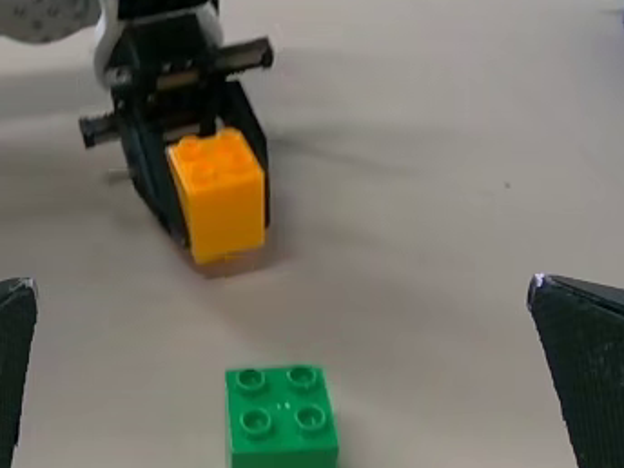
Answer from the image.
Prompt: How wide should I open the fingers to get around the yellow-orange cube seen at (218, 176)?
[A] 16 mm
[B] 33 mm
Response: B

Prompt: The yellow-orange cube seen at (218, 176): how long?
[A] 84 mm
[B] 242 mm
[C] 50 mm
[D] 143 mm
Response: C

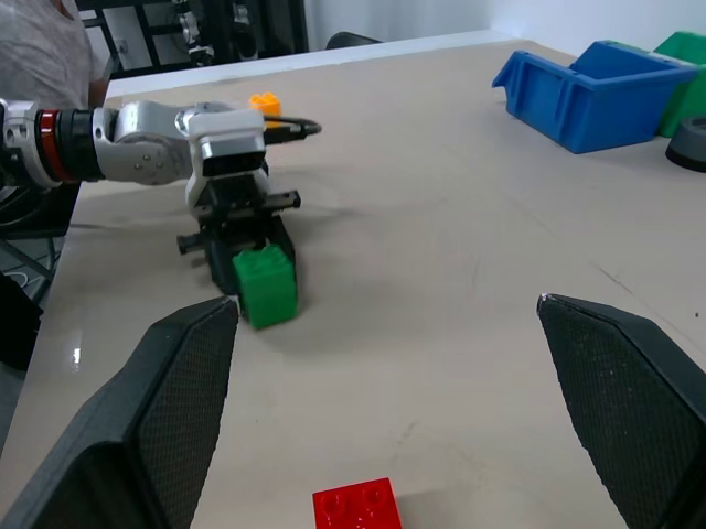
Prompt: How wide should I open the fingers to get around the green cube seen at (266, 270)?
[A] 35 mm
[B] 59 mm
Response: A

Prompt: The green cube seen at (266, 270): how long?
[A] 51 mm
[B] 82 mm
[C] 31 mm
[D] 19 mm
Response: A

